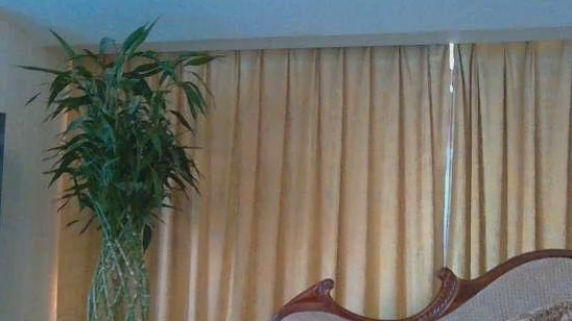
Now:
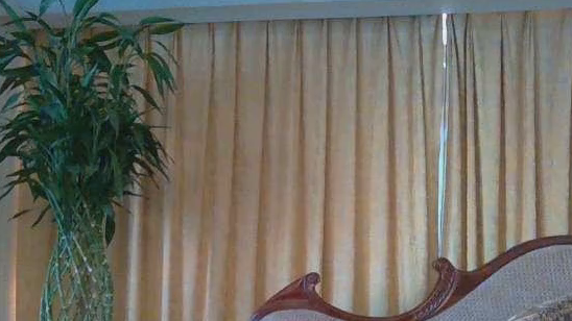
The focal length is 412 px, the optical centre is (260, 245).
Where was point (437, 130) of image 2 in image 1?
[444, 150]
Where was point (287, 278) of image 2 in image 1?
[304, 284]
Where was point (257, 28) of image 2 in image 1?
[279, 56]
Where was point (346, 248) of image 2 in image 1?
[358, 257]
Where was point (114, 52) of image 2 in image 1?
[154, 81]
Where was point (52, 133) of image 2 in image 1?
[102, 153]
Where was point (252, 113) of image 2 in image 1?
[273, 132]
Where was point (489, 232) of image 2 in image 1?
[490, 244]
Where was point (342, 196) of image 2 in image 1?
[356, 209]
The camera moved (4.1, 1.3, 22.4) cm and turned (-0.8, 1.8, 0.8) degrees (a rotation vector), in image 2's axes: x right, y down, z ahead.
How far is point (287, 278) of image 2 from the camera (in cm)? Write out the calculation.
Match in image 1: (304, 284)
Lens distortion: small
Corrected for the turn = (304, 284) rotated by (0.8, -1.8, -0.8) degrees = (291, 278)
Shift in x = 291 - 287 = 4 px, too small to triangulate
Depth ~ 227.8 cm
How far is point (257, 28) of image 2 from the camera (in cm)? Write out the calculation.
Match in image 1: (279, 56)
Lens distortion: small
Corrected for the turn = (279, 56) rotated by (0.8, -1.8, -0.8) degrees = (263, 49)
Shift in y = 49 - 28 = 21 px
Pixels from centre = 49 - 245 = -196 px
Depth = (focal length * move down - pixels from centre * move ahead) / shift = (412 * 1.3 - (-196) * 22.4) / 21 = (535.6 - (-4390.4)) / 21 = 4926 / 21 = 234.6 cm
